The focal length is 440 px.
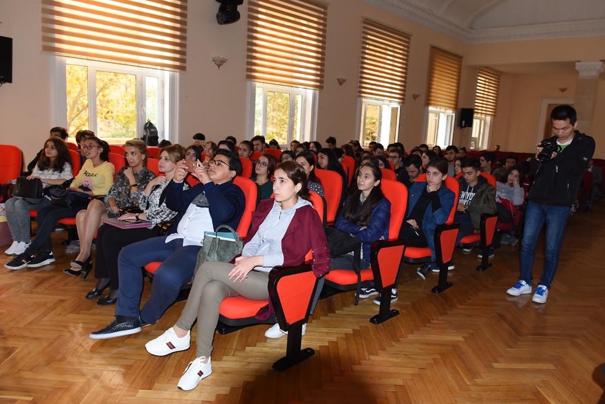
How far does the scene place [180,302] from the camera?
3291mm

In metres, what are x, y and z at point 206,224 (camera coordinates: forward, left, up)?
(2.81, 0.61, -0.14)

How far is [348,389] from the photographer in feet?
7.68

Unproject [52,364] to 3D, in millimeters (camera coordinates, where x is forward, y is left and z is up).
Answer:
(2432, 1373, -891)

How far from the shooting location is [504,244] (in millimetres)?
5689

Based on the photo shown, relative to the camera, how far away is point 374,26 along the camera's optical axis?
991 centimetres

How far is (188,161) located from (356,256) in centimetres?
131

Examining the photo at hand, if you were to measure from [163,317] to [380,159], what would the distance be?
3.06 m

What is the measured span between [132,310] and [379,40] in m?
9.01

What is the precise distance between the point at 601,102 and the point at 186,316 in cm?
1534

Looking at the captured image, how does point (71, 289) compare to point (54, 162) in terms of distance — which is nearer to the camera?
point (71, 289)

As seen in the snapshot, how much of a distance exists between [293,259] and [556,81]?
53.8 feet

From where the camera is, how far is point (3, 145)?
180 inches

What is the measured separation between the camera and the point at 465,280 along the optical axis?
4.15 m

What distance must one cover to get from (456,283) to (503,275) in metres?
0.68

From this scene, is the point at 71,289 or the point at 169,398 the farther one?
the point at 71,289

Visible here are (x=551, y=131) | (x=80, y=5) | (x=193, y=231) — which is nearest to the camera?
(x=193, y=231)

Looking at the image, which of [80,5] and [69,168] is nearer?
[69,168]

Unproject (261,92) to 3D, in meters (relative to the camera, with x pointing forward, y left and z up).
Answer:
(8.34, 0.78, 2.08)

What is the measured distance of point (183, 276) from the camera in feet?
8.41

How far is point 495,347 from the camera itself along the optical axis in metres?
2.87

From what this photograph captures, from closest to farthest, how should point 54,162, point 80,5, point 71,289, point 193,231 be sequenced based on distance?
point 193,231 → point 71,289 → point 54,162 → point 80,5

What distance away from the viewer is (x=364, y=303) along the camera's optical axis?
137 inches
